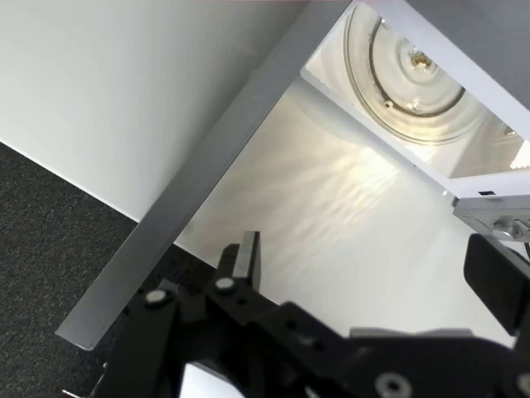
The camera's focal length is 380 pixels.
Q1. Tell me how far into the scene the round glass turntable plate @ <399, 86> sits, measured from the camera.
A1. 56.7 cm

